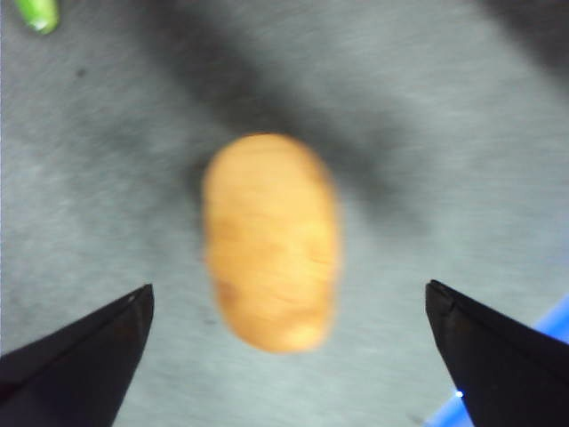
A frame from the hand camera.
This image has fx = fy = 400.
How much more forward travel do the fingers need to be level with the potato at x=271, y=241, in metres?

Still 0.026 m.

